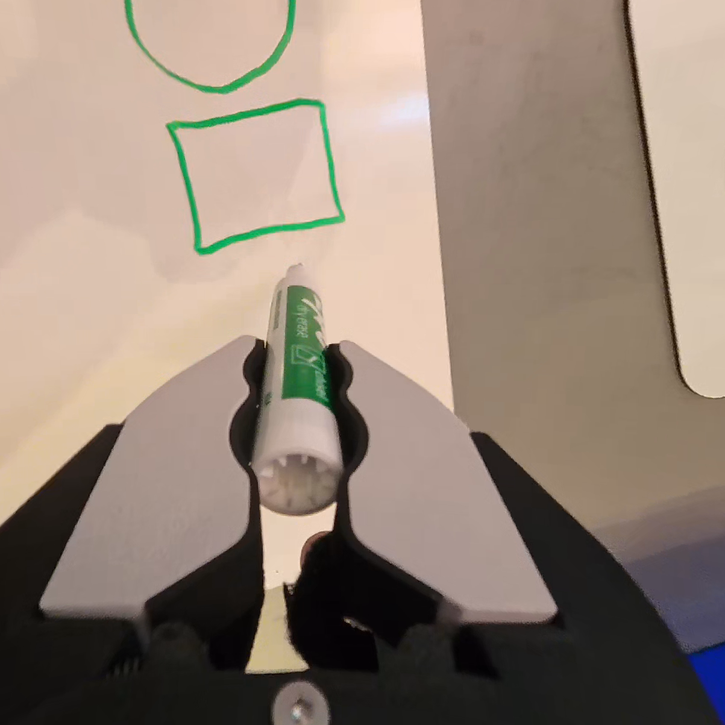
<question>Need depth of the spot at pixel [295, 240] from the camera. Roughly is fine.</question>
<answer>20 cm</answer>
<question>How do the spot at pixel [13, 355] and the spot at pixel [20, 621] compare, which is closer to the camera?</question>
<answer>the spot at pixel [20, 621]</answer>
<question>Quick sanity check: the spot at pixel [19, 563] more than 10 cm out from the camera? Reply YES or NO.</question>
<answer>NO</answer>
<question>How far from the camera would you say the spot at pixel [29, 243] is? Roughly is fine.</question>
<answer>17 cm</answer>
<question>Give me the range from the camera to the spot at pixel [698, 290]. Roughly is fine.</question>
<answer>27 cm</answer>
<question>Calculate the distance from the spot at pixel [13, 355] to the spot at pixel [19, 563]. Roughly is fine.</question>
<answer>14 cm</answer>
